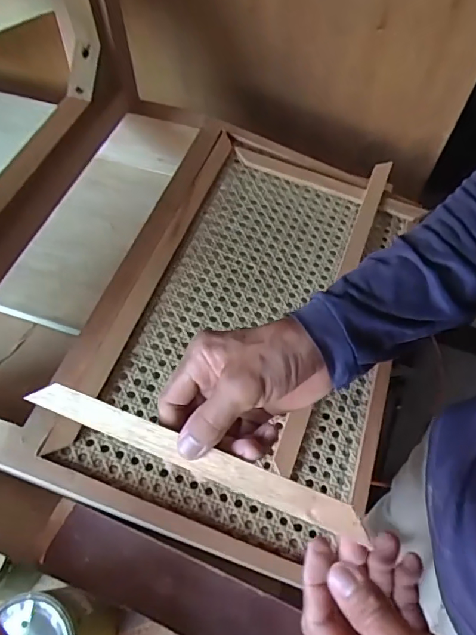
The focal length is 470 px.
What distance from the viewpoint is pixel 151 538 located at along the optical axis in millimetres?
420

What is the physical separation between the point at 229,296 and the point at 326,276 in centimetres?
12.1

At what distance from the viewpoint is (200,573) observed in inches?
16.02

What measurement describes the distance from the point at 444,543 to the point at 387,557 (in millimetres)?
152

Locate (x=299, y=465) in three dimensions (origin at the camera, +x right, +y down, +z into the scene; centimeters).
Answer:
(5.7, 13.7, 44.2)

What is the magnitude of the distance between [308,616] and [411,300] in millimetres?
212

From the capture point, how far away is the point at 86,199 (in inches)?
26.09

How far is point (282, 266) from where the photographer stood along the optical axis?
0.546m

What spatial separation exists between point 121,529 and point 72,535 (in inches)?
1.70

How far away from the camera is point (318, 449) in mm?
453

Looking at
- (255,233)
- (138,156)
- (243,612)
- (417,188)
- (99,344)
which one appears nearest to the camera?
(243,612)

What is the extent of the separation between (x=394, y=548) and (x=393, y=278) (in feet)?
0.580

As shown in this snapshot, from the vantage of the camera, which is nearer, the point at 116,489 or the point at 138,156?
the point at 116,489

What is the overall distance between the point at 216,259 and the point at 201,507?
0.849 feet

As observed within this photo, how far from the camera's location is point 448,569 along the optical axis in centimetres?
42.2

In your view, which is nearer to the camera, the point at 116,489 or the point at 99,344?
the point at 116,489

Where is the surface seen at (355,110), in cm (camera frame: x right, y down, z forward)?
(16.5, -29.1, 66.7)

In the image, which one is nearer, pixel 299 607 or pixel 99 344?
pixel 299 607

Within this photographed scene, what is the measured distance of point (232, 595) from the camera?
39.7 centimetres

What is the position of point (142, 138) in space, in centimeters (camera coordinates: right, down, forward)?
(-13.1, -24.5, 64.9)

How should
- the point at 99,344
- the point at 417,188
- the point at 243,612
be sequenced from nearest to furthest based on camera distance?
the point at 243,612 → the point at 99,344 → the point at 417,188

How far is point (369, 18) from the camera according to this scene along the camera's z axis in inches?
27.14

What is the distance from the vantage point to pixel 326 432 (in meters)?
0.463
